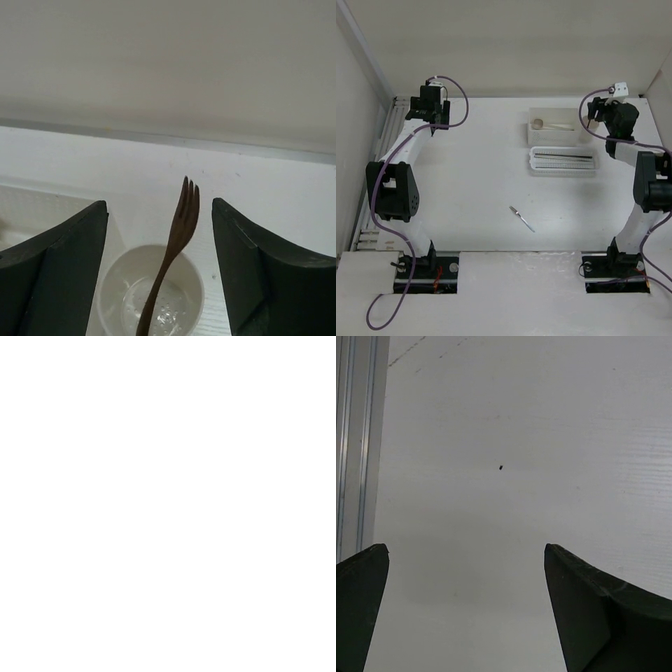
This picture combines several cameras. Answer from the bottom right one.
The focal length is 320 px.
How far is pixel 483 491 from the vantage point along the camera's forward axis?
0.986 feet

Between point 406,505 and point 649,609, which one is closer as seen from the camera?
point 649,609

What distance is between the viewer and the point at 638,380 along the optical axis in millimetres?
268

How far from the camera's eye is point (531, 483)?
0.29 meters

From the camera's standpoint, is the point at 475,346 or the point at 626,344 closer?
the point at 626,344

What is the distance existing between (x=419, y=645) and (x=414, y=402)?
0.830 ft

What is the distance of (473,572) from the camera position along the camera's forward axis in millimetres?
305

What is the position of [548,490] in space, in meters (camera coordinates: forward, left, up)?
(0.287, -0.039, 0.012)

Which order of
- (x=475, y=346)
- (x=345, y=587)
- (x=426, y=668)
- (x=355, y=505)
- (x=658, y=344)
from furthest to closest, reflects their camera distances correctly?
(x=355, y=505) → (x=426, y=668) → (x=475, y=346) → (x=658, y=344) → (x=345, y=587)

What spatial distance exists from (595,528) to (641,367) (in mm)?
135

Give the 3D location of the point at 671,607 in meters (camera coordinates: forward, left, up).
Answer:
(0.074, -0.038, -0.024)

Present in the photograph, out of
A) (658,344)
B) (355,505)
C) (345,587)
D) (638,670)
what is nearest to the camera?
(638,670)

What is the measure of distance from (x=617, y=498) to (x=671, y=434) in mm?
65

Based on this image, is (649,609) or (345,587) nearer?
(649,609)

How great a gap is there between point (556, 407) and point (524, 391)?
0.03 metres

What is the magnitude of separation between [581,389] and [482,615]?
226mm

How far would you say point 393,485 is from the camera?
32.3cm

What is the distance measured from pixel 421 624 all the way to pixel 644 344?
327 mm

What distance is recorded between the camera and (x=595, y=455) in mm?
277

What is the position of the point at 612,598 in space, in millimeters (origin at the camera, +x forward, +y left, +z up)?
(82, -28, -24)

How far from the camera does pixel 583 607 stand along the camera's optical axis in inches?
3.74

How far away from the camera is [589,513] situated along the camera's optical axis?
10.99 inches

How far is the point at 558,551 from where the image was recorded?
5.11 inches
